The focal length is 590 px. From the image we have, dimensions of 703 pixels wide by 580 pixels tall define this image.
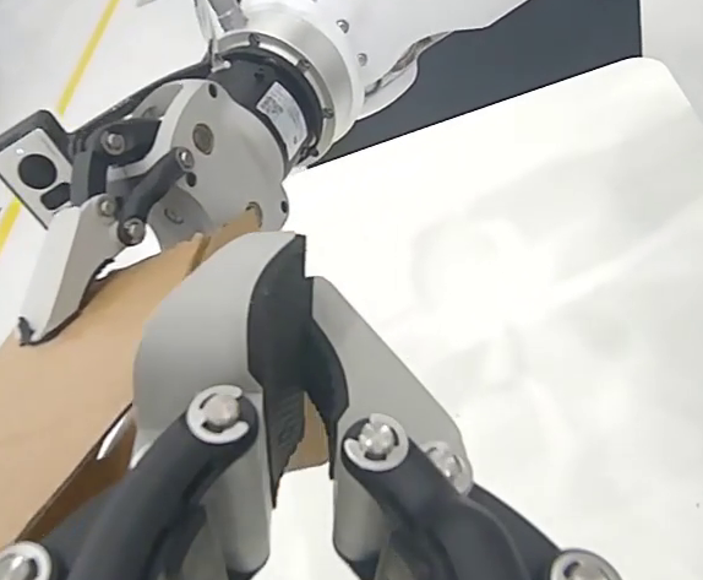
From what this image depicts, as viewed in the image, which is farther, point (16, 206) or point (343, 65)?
point (16, 206)

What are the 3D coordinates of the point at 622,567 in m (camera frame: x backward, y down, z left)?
(-0.346, 0.160, -0.156)

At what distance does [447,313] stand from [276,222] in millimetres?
260

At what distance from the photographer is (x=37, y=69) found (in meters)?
3.243

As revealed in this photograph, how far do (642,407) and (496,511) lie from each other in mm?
348

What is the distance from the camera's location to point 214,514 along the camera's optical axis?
0.086 m

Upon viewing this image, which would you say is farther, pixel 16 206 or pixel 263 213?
pixel 16 206

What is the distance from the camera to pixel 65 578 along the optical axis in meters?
0.072

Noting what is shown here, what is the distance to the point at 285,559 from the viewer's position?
0.423 m

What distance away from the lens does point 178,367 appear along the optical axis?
99 millimetres

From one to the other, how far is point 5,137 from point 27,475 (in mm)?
208

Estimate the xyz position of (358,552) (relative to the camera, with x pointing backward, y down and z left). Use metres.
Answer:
(-0.094, 0.042, -0.001)

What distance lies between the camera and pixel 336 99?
0.921 ft

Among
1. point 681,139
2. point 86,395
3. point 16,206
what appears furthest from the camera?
point 16,206

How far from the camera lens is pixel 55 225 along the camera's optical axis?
19.2cm

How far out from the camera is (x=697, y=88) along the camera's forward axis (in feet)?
4.632

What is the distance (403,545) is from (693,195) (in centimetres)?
47.1

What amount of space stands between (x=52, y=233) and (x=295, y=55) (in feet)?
0.448

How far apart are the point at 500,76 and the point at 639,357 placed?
3.058 feet

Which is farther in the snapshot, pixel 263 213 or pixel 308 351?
pixel 263 213

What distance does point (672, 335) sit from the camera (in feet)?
1.345

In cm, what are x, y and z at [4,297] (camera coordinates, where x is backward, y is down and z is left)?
(-198.9, 2.7, 124.6)

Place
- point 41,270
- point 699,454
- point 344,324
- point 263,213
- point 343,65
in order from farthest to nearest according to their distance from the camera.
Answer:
point 699,454, point 343,65, point 263,213, point 41,270, point 344,324
